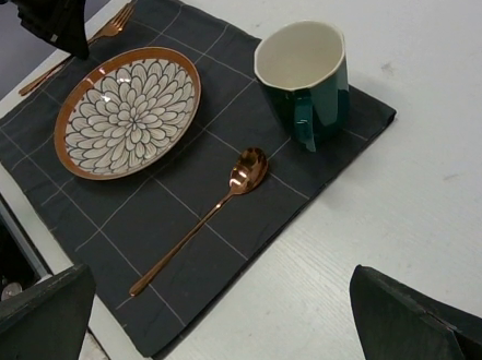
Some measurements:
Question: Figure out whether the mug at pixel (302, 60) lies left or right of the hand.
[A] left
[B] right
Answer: [B] right

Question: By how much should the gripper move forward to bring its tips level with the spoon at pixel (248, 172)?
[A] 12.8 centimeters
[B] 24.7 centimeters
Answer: [B] 24.7 centimeters

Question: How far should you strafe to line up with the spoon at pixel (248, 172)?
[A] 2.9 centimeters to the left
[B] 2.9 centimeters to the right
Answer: [B] 2.9 centimeters to the right

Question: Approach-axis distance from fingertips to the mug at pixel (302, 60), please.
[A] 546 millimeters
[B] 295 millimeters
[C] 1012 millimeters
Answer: [B] 295 millimeters

